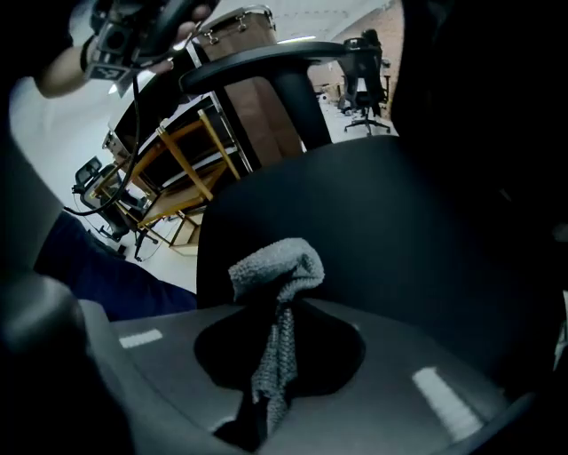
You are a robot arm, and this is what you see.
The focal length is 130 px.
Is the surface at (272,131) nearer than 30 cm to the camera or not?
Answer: No.
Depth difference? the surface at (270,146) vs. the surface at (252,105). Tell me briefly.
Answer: With the surface at (252,105) set to zero depth, the surface at (270,146) sits at 16.7 cm.
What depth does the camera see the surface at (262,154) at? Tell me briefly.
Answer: The distance between the lens and the surface at (262,154) is 65.2 cm.
